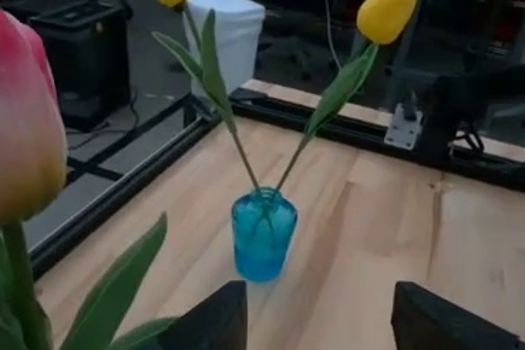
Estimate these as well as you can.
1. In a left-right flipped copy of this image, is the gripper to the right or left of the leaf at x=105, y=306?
Left.
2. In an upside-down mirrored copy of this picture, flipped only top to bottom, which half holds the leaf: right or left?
Left.
